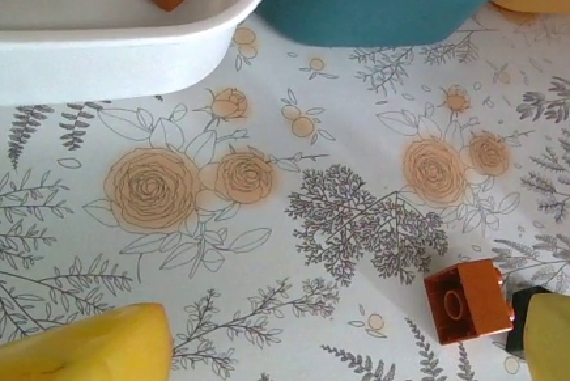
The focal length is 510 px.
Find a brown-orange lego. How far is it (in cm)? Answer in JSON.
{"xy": [468, 304], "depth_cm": 21.7}
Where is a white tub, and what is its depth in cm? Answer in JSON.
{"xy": [67, 33], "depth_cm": 17.1}
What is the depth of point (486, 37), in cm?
35.1
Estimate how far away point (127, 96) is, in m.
0.227
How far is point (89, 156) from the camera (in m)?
0.221
